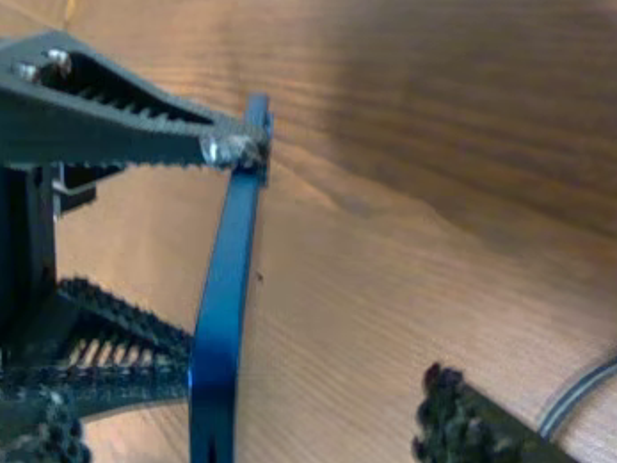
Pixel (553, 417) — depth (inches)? 8.8
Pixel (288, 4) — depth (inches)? 15.9
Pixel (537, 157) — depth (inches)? 10.0
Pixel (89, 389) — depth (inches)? 6.7
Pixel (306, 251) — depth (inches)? 13.0
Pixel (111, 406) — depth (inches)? 6.7
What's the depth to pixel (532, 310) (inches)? 9.4
